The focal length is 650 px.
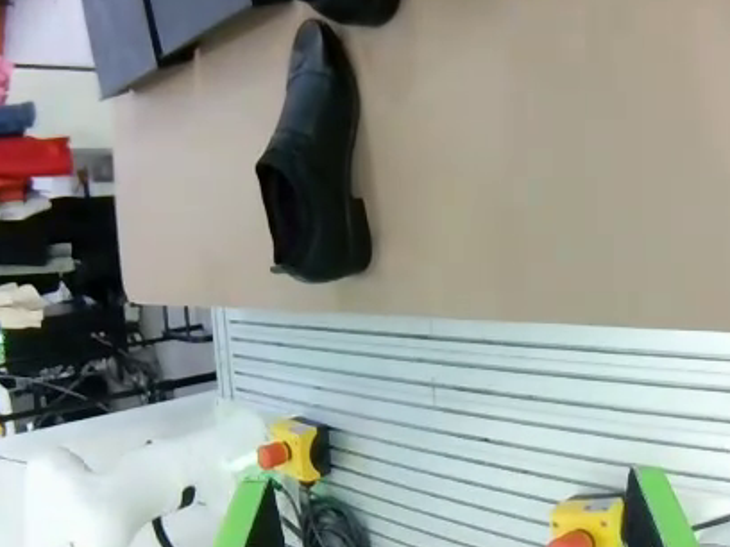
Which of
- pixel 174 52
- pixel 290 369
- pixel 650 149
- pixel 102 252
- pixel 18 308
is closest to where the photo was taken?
pixel 650 149

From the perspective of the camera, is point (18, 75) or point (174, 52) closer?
point (174, 52)

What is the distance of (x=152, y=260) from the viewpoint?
1020mm

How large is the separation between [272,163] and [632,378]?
410mm

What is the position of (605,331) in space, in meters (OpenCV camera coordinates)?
(0.242, 0.058, 0.621)

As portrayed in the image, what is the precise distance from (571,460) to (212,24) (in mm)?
650

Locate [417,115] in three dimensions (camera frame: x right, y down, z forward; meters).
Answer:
(0.047, -0.149, 0.595)

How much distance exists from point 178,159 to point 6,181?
4.106ft

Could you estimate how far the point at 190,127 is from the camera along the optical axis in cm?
90.1

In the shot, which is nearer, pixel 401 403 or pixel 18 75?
pixel 401 403

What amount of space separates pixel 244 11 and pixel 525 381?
522mm

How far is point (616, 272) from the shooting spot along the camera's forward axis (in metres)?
0.47

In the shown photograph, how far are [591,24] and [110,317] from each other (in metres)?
3.20

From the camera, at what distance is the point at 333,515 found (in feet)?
3.11

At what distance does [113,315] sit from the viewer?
3.27 metres

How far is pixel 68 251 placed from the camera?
2.01 m

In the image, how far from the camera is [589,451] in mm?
645

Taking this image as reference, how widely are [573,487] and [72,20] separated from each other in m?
4.59

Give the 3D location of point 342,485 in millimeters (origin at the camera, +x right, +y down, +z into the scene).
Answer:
(-39, 322, 953)

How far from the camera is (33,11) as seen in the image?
4.83m

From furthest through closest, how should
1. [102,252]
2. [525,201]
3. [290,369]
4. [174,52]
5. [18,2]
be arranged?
[18,2] > [102,252] > [290,369] > [174,52] > [525,201]

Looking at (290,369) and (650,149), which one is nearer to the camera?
(650,149)

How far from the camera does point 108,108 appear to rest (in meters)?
2.24
